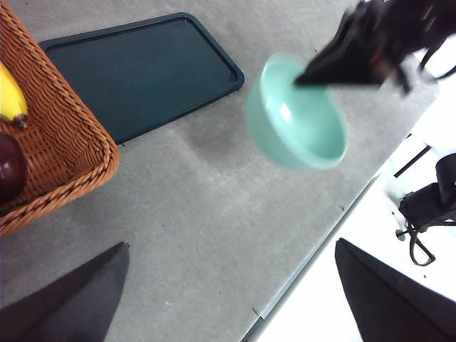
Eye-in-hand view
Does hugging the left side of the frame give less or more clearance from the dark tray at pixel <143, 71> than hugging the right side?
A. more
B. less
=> B
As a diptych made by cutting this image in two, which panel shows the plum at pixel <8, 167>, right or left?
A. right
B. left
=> B
